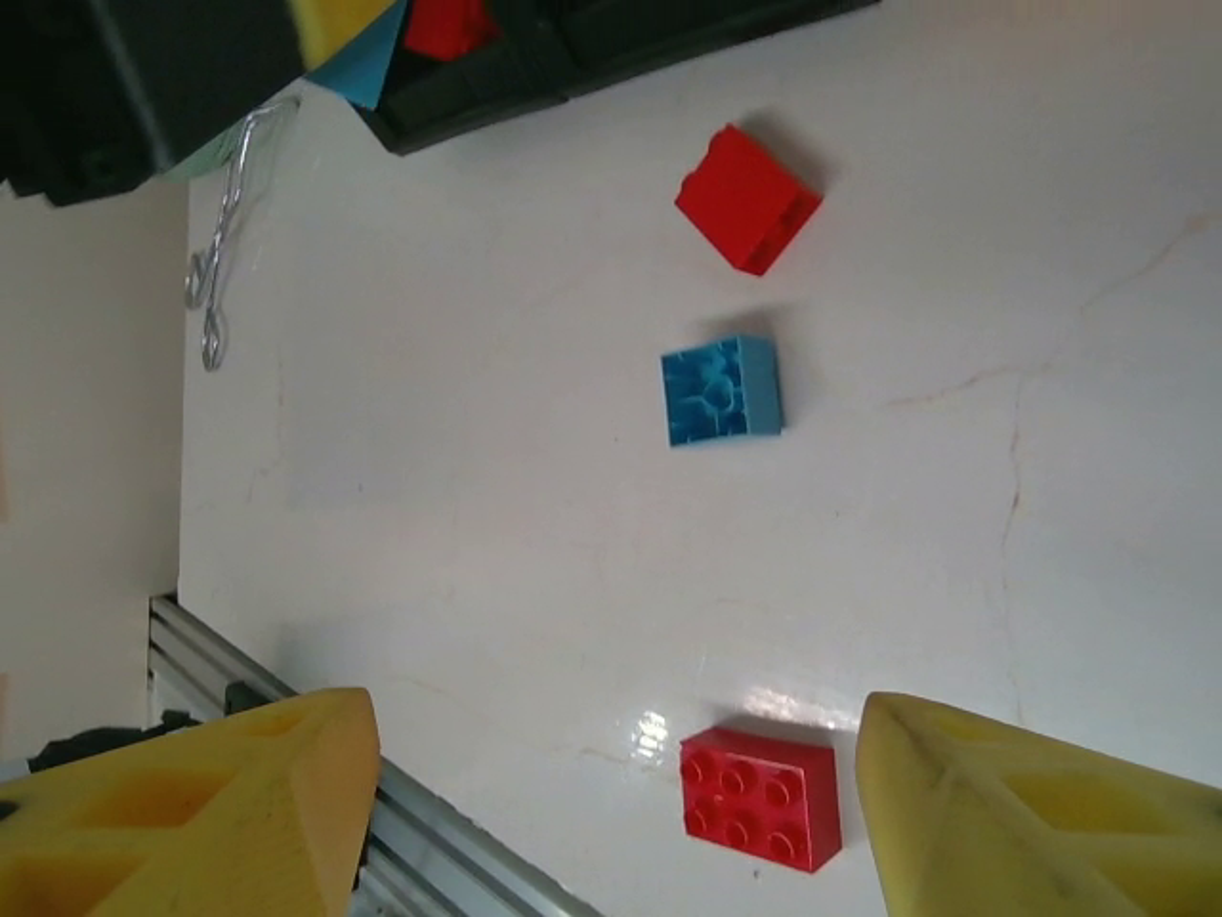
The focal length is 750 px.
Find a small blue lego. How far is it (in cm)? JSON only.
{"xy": [722, 392], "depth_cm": 24.6}
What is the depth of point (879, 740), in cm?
8.7
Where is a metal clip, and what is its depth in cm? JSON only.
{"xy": [216, 239], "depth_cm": 56.6}
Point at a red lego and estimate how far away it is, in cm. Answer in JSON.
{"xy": [760, 797], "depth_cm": 23.2}
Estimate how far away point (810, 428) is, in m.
0.240
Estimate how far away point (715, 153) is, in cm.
24.6
